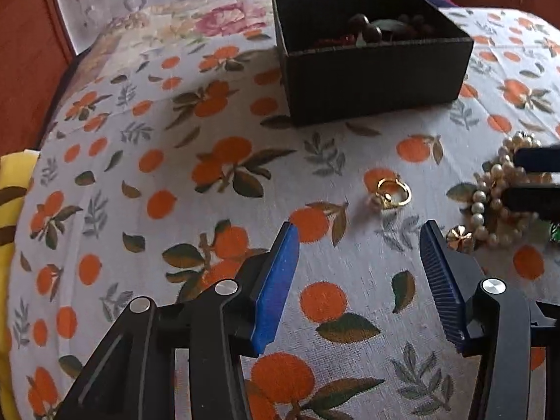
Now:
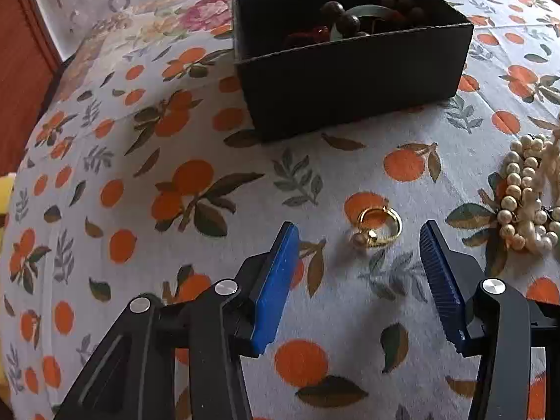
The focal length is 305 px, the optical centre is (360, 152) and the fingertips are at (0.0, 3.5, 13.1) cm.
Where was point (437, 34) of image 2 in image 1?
[444, 47]
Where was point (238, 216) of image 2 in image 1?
[273, 181]
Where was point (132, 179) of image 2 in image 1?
[172, 150]
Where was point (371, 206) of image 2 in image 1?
[386, 178]
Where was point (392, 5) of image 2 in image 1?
[408, 21]
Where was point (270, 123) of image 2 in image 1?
[304, 109]
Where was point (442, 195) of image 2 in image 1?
[443, 175]
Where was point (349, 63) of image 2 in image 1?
[371, 65]
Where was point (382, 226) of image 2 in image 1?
[395, 193]
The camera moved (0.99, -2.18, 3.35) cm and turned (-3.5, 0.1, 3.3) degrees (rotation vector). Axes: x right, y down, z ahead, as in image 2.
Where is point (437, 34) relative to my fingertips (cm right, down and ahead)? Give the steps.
Match in image 1: (444, 47)
Lens distortion: too large to triangulate
Depth by eye ≈ 14.7 cm
Right of the camera ≈ 4.0 cm
Down from the camera ≈ -6.1 cm
Offset = (right, down, depth) - fingertips = (4.0, -6.1, 14.7) - (0.0, 3.5, 13.1) = (4.0, -9.6, 1.6) cm
Between the fingers? no
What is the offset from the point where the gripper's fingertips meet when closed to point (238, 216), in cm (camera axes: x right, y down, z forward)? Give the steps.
Match in image 1: (273, 181)
Lens distortion: small
Corrected for the turn = (273, 181) rotated by (3.5, -0.1, -3.3) degrees = (274, 167)
Shift in y = 167 - 216 = -49 px
Pixels from centre = 167 - 152 = 15 px
Depth = (focal length * move down - pixels from centre * move ahead) / shift = (305 * (-2.18) - 15 * 3.35) / (-49) = (-664.9 - 50.25) / (-49) = -715.15 / (-49) = 14.6 cm
Right of the camera ≈ -6.3 cm
Down from the camera ≈ 3.3 cm
Offset = (right, down, depth) - fingertips = (-6.3, 3.3, 14.6) - (0.0, 3.5, 13.1) = (-6.3, -0.2, 1.5) cm
Between the fingers? no
